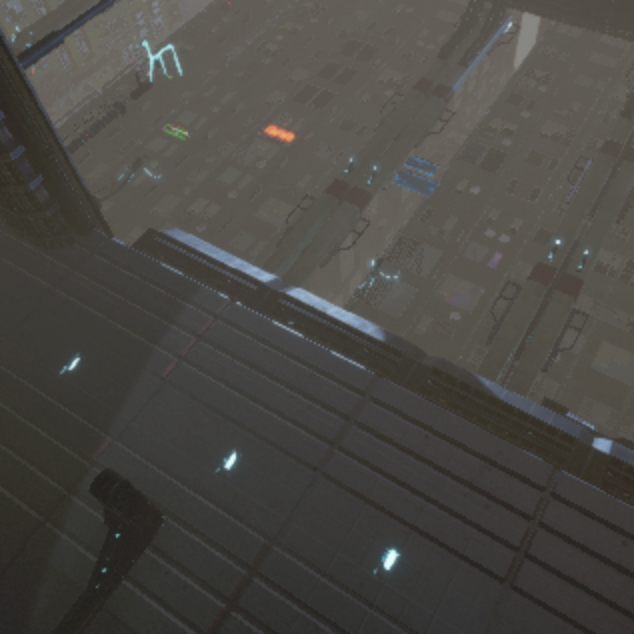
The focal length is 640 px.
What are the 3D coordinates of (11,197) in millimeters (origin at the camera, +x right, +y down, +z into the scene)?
(-10356, -4155, 22371)

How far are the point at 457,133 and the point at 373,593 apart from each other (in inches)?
1828

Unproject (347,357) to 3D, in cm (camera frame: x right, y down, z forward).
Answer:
(107, 130, 2162)

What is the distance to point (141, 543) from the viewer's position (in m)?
18.0

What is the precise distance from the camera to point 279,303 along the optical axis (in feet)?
76.1

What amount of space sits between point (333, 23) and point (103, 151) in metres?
20.8

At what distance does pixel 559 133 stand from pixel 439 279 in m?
15.0

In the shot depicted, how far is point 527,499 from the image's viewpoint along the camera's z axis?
1796 centimetres

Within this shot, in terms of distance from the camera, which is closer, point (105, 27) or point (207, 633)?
point (207, 633)

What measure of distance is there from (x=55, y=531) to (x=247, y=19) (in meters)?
43.7

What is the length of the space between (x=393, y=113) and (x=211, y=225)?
12.4 meters

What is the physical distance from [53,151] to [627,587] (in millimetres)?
21752

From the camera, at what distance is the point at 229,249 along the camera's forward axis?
127ft

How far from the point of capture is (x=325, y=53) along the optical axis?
4866cm

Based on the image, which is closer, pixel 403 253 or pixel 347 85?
pixel 403 253

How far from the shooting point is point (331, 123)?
43466 mm

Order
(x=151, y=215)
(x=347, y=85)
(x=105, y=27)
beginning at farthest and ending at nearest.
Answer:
1. (x=105, y=27)
2. (x=347, y=85)
3. (x=151, y=215)

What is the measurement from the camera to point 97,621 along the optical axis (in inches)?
697

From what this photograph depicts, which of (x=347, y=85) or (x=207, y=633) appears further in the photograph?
(x=347, y=85)

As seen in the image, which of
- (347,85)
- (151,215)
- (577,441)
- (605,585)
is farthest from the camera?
(347,85)

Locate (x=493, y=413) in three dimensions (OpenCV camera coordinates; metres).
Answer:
(5.69, 3.03, 20.33)

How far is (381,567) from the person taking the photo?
57.7 feet

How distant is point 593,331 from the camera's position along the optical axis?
33222 mm
